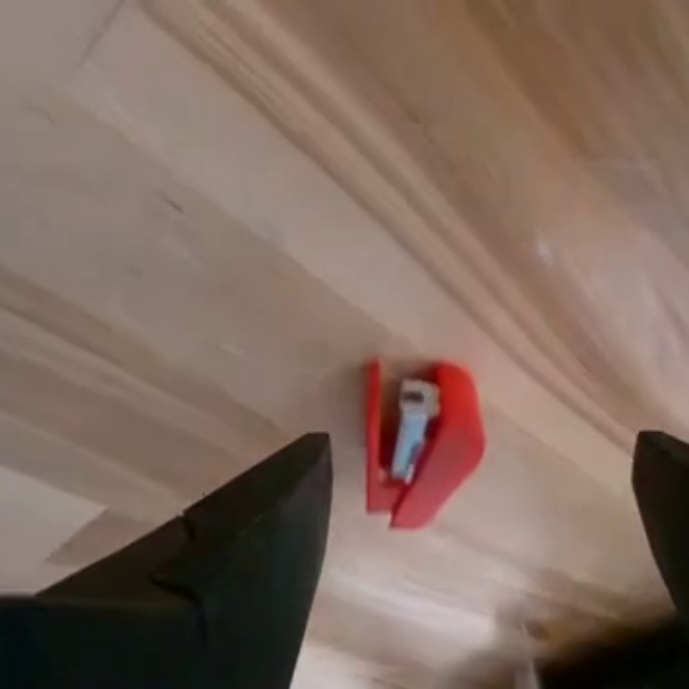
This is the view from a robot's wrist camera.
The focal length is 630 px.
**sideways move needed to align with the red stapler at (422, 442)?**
left 13 mm

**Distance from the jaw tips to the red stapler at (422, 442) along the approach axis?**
21 mm

